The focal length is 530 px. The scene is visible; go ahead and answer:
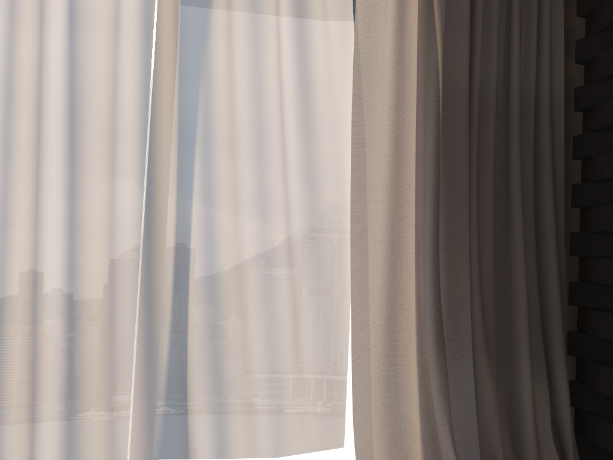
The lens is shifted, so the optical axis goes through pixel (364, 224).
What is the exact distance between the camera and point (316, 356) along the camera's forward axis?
182 centimetres

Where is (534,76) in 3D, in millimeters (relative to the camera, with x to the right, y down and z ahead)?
(711, -618, 2202)

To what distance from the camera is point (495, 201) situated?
2.17 meters

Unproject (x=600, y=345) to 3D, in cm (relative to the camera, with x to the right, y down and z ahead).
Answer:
(90, 46, 201)

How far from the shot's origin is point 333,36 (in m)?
1.86

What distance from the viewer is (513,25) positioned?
214 cm

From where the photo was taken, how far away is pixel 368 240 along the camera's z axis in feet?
6.11

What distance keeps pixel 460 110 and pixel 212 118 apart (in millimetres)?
920

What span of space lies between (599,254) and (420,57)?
1.02 meters

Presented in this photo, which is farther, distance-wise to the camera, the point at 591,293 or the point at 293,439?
the point at 591,293

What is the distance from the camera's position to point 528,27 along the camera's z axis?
2.23 metres

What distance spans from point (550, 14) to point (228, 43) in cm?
140

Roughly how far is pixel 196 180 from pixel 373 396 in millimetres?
954

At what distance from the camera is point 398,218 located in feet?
6.15

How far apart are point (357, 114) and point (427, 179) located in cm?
34

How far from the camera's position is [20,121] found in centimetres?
136

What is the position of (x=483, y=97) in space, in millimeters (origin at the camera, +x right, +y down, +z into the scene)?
(479, -510, 2117)

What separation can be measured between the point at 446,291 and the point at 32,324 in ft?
4.29

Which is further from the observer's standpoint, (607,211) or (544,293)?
(544,293)

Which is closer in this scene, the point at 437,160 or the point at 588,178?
the point at 437,160

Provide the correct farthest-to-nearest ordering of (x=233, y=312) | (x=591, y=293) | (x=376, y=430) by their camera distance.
(x=591, y=293), (x=376, y=430), (x=233, y=312)

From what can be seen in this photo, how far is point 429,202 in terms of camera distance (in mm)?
1874

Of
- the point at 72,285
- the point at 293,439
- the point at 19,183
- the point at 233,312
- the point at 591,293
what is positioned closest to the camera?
the point at 19,183
